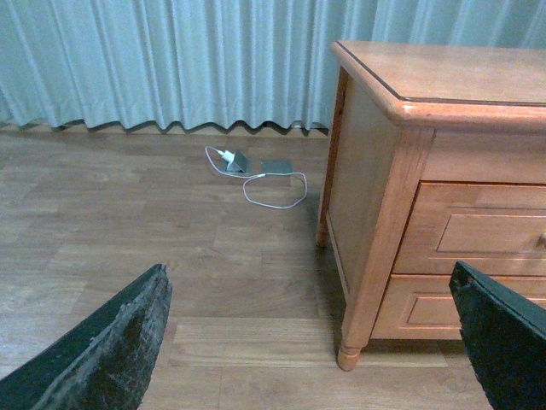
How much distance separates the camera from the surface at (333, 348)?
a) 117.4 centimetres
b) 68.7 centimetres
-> b)
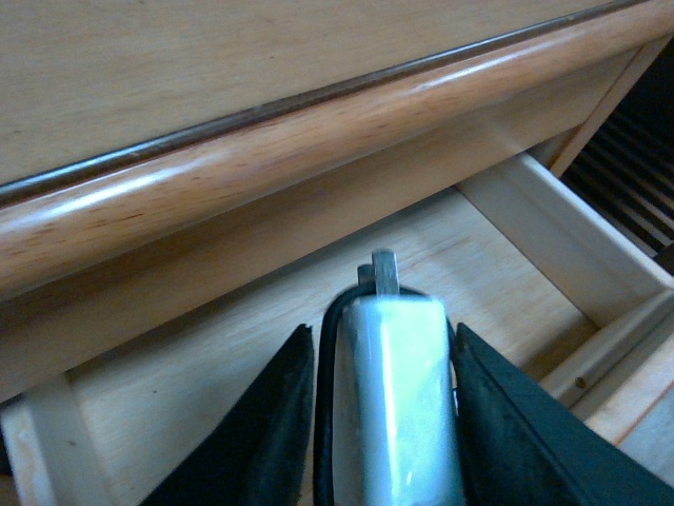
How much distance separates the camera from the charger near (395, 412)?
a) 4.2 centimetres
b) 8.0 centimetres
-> b)
